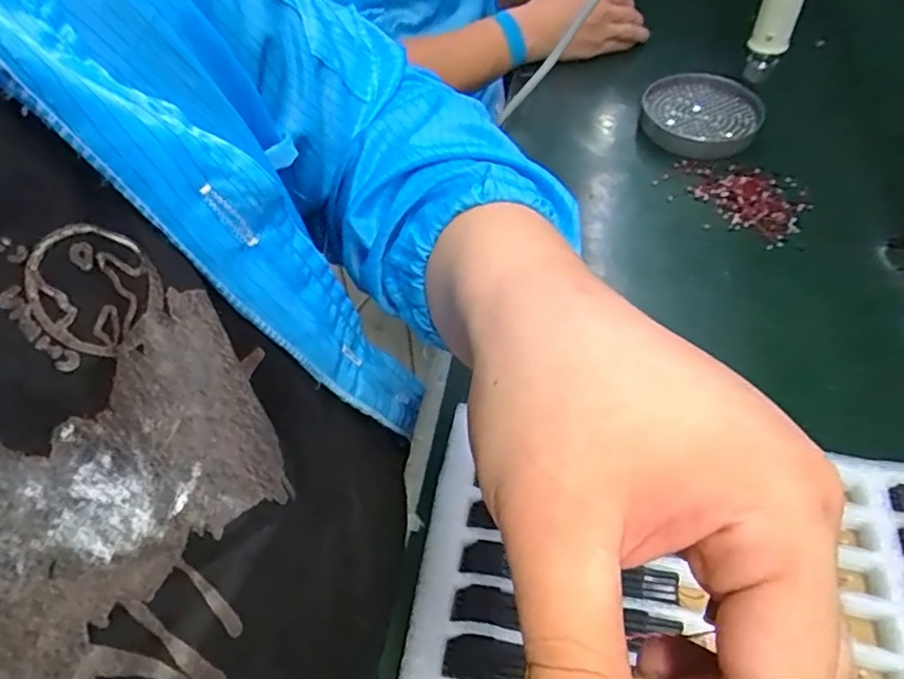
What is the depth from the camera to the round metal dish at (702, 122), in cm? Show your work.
Edges: (639, 116), (765, 116)
Real span across the line of sight ≈ 12.8 cm
Span in the image = 765 − 639 = 126 px
Focal length ≈ 590 px
Depth = focal length × real span / span in the image = 590 × 12.8 / 126 = 59.9 cm
